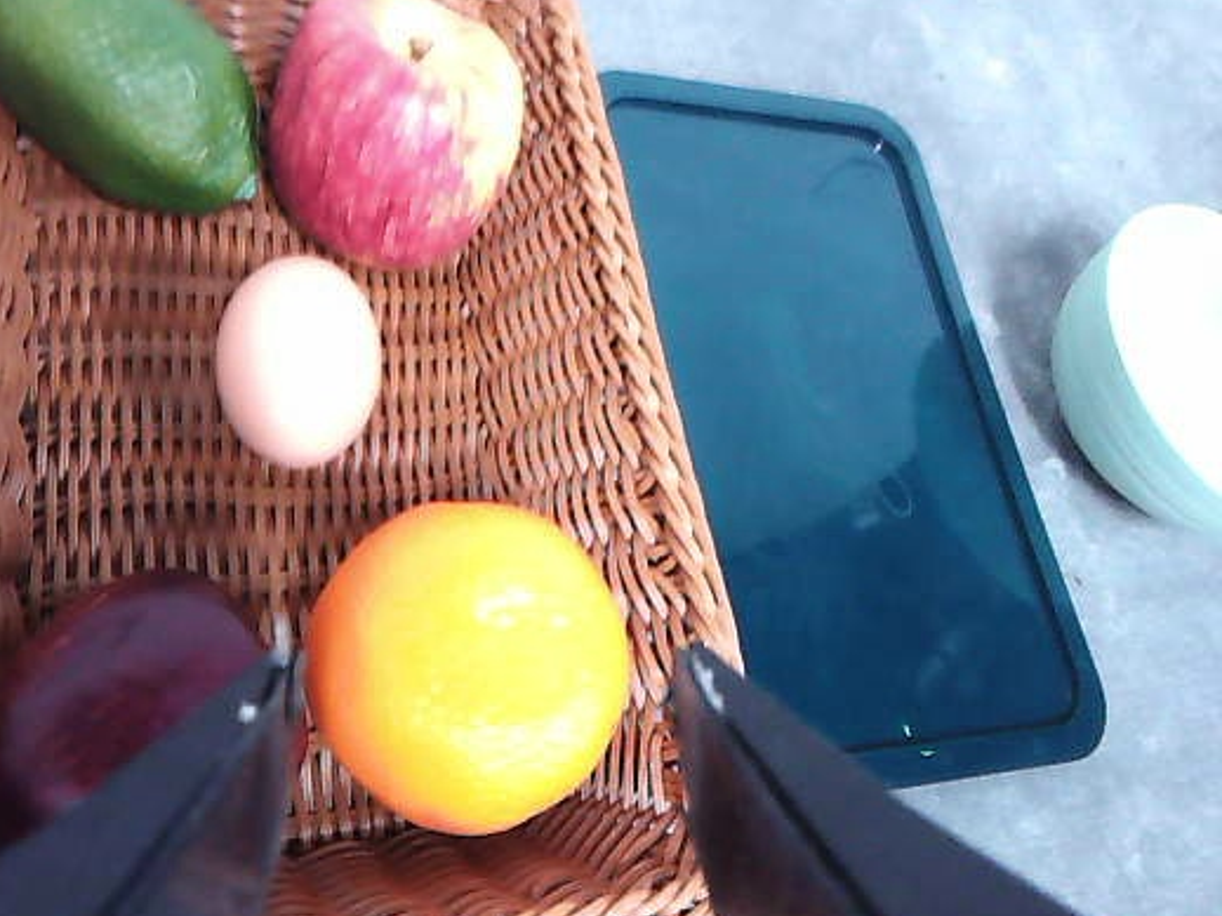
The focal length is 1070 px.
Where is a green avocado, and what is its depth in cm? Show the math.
Pixel: (104, 64)
Opposite edges: (57, 157), (184, 2)
Apparent size = sqrt((184 - 57)^2 + (157 - 2)^2) = 200 px
Physical size ≈ 5.5 cm
Distance from the camera = focal length * physical size / apparent size = 1070 * 5.5 / 200 = 29.4 cm
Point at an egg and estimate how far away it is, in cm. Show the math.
Pixel: (297, 335)
Opposite edges: (299, 257), (299, 467)
Apparent size = 467 - 257 = 210 px
Physical size ≈ 5.6 cm
Distance from the camera = focal length * physical size / apparent size = 1070 * 5.6 / 210 = 28.5 cm
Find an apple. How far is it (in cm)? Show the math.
Pixel: (399, 111)
Opposite edges: (334, 249), (446, 10)
Apparent size = sqrt((446 - 334)^2 + (249 - 10)^2) = 264 px
Physical size ≈ 7.4 cm
Distance from the camera = focal length * physical size / apparent size = 1070 * 7.4 / 264 = 30.0 cm
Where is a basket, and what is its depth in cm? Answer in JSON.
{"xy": [36, 448], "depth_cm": 27.9}
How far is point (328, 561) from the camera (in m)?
0.295
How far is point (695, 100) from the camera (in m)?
0.426
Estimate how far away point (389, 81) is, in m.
0.278
